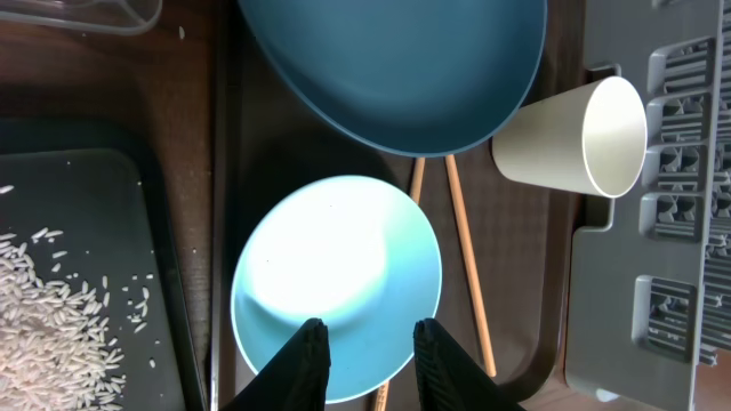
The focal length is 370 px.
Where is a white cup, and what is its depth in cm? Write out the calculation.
Pixel: (569, 146)
Edges: (562, 188), (578, 88)
Size in the image = sqrt((578 - 562)^2 + (188 - 88)^2) = 101 px
Real size ≈ 6.5 cm
Distance from the camera = focal length * real size / size in the image = 370 * 6.5 / 101 = 23.8 cm
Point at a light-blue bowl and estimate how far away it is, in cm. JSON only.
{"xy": [340, 262], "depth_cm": 23.5}
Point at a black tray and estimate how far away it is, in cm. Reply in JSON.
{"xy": [80, 169], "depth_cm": 17.2}
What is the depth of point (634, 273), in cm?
31.7
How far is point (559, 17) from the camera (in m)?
0.327
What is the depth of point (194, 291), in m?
0.201
